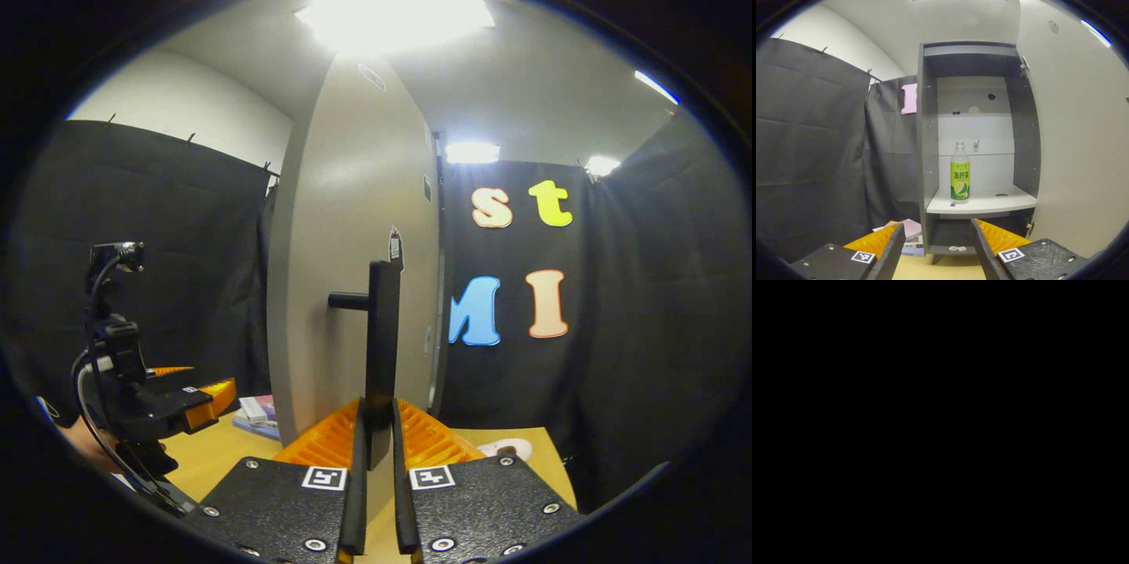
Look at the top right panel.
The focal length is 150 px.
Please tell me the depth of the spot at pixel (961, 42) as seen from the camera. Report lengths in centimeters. 47.7
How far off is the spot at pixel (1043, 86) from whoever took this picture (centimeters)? 33.4
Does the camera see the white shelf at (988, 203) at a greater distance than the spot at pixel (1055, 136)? yep
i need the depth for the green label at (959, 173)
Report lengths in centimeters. 45.2
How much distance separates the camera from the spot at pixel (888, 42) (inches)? 70.2
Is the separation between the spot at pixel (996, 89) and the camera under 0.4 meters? nope
